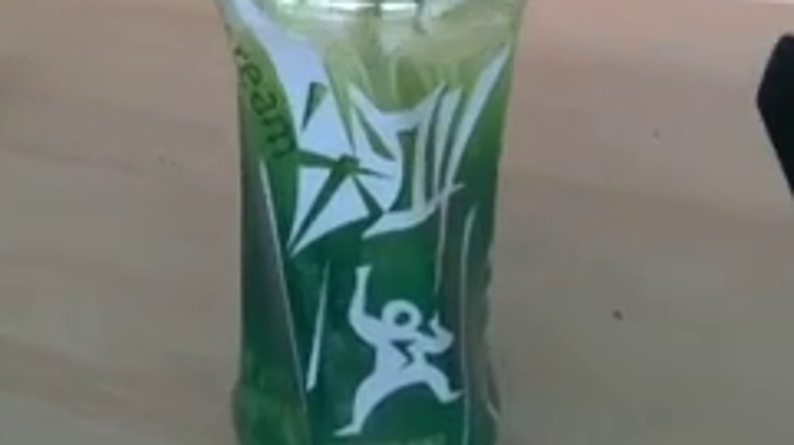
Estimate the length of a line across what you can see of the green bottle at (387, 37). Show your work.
Physical size ≈ 5.9 cm
Edge pixels: (228, 37), (518, 37)
Size in the image = 518 − 228 = 290 px
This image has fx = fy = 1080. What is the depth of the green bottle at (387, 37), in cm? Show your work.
Depth = focal length × physical size ÷ size in the image = 1080 × 5.9 ÷ 290 = 22.0 cm
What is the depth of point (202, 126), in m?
0.484
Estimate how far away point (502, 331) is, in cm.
35.3
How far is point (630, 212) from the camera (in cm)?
41.0
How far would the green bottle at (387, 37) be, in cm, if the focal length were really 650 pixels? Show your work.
Depth = focal length × physical size ÷ size in the image = 650 × 5.9 ÷ 290 = 13.2 cm
